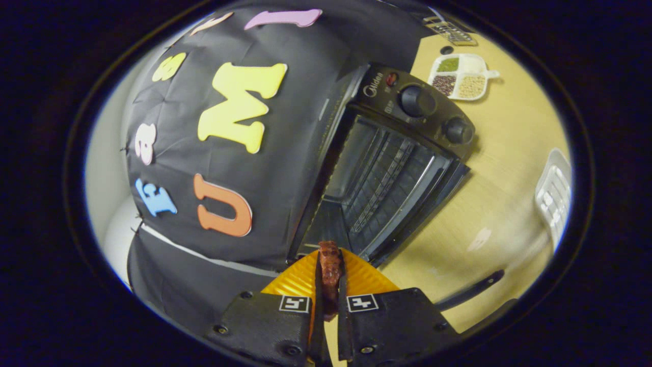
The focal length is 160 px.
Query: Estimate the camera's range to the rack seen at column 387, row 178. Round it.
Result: Around 0.30 m.
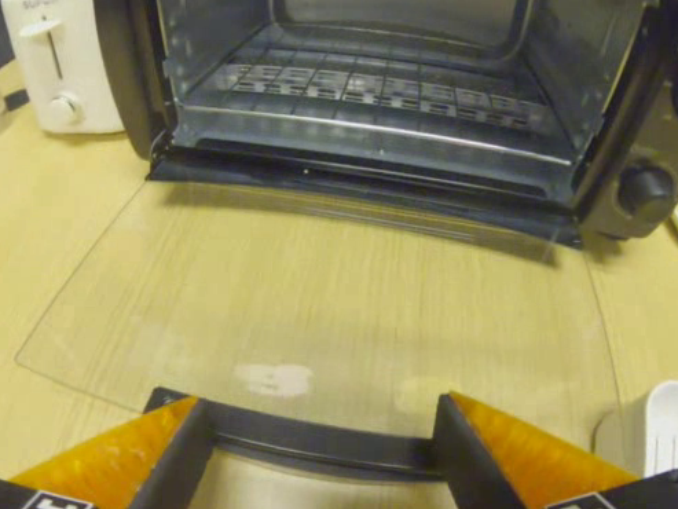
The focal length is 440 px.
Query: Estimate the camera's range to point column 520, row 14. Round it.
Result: Around 0.32 m.
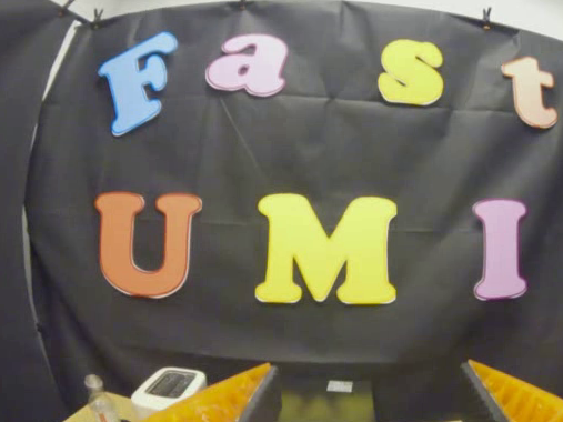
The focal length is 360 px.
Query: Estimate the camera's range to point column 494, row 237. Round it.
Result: Around 0.81 m.
